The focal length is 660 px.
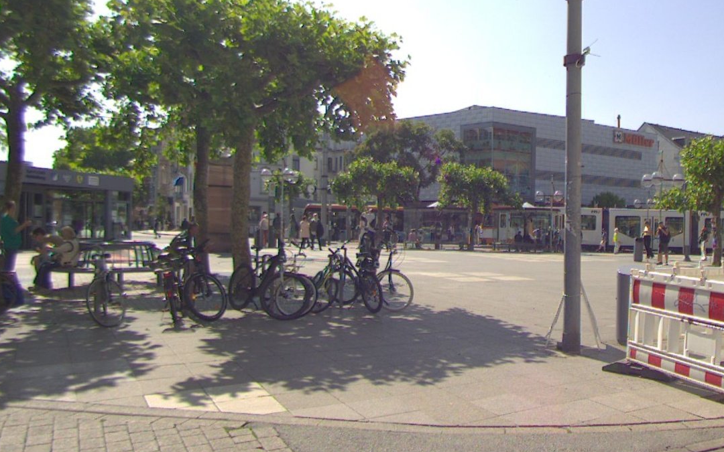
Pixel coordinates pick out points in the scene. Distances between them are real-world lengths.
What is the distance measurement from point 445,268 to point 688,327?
434 inches

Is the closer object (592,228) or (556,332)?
(556,332)

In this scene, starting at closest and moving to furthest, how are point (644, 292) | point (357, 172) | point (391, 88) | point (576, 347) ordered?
point (644, 292)
point (576, 347)
point (391, 88)
point (357, 172)

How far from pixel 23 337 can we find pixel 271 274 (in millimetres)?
3547

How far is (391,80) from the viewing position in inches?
509

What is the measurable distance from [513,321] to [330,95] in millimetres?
4495

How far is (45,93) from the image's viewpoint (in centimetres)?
1700

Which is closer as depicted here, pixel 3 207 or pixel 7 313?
pixel 7 313

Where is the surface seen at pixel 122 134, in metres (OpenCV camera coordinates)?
(-5.67, -2.11, 17.29)

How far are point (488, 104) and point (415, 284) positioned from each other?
62.8 meters

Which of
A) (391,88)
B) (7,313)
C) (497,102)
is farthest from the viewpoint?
(497,102)

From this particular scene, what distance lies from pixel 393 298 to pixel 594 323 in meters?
3.81

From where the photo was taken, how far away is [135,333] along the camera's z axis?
29.1 feet

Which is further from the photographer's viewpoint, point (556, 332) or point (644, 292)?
point (556, 332)

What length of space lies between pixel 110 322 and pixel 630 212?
48.1 metres

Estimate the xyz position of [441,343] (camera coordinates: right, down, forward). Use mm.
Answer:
(1000, 1398, 8131)

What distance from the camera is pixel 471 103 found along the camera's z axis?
248ft

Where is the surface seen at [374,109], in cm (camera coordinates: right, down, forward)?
(27, -211, 1258)

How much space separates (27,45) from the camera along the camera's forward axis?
10.9 meters

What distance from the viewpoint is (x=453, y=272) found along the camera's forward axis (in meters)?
17.2

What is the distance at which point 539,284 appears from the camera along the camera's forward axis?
570 inches

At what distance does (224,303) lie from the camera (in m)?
11.4

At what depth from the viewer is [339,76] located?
11.2 metres
